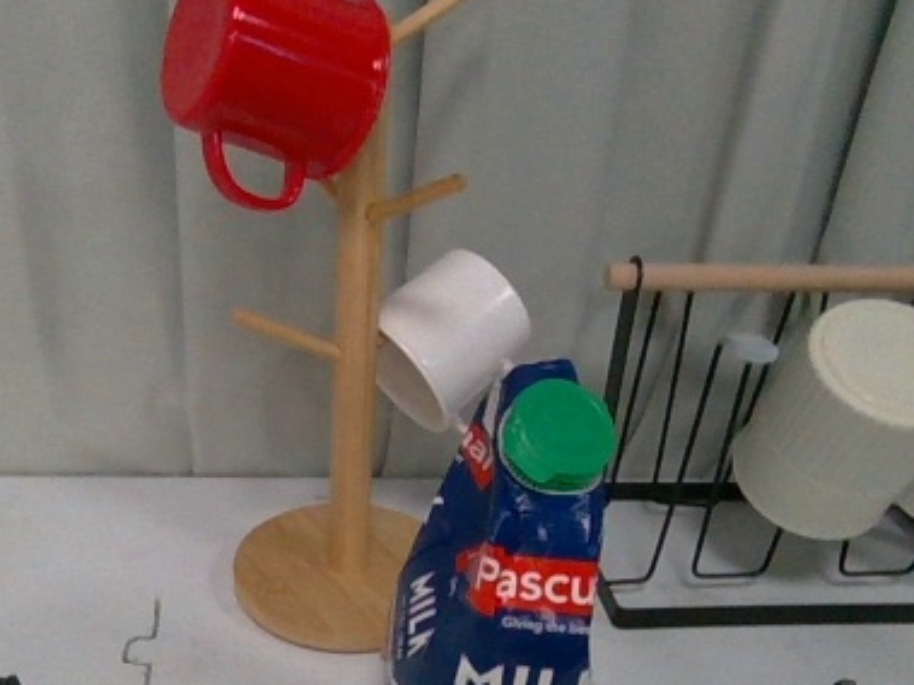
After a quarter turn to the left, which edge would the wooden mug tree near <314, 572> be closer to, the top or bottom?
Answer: bottom
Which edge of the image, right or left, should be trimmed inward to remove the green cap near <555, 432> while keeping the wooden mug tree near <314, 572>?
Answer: right
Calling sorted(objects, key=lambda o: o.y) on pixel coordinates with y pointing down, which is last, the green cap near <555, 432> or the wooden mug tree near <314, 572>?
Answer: the wooden mug tree
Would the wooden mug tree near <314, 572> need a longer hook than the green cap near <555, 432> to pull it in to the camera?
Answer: yes
